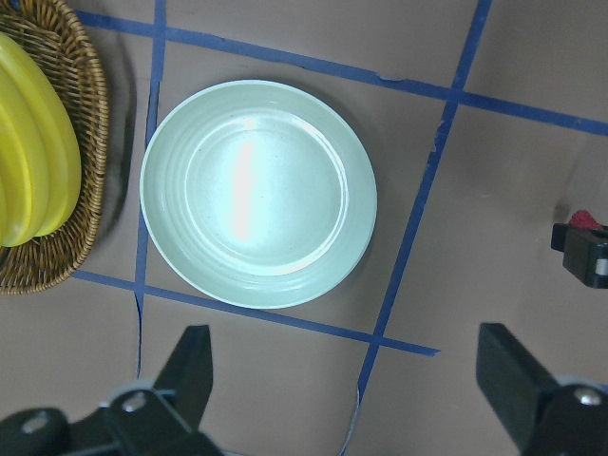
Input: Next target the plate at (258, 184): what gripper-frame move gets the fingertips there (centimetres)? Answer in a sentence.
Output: Relative to the jaws and in their own frame, the plate at (258, 184) is 6.2 cm to the left, 2.7 cm up and 23.5 cm forward.
